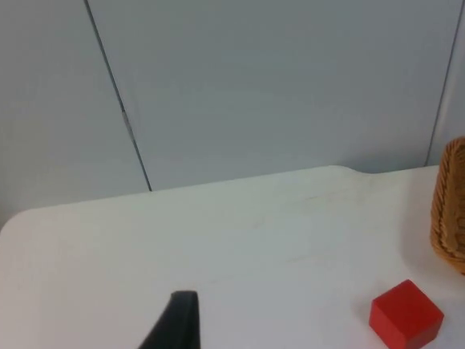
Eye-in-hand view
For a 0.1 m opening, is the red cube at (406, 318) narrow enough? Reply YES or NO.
YES.
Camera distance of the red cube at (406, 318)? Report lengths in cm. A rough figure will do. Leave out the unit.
47
